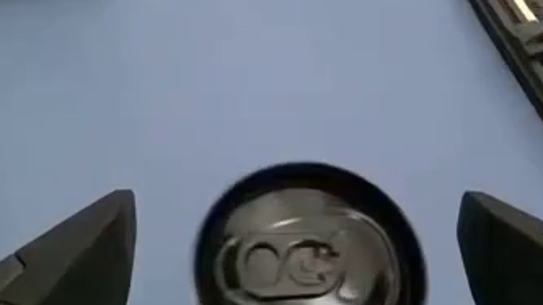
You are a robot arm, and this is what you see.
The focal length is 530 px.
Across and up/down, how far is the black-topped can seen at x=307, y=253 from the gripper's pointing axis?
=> right 0.003 m, down 0.021 m
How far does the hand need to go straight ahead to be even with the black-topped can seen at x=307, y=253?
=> 0.016 m
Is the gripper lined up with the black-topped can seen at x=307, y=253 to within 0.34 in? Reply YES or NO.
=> NO
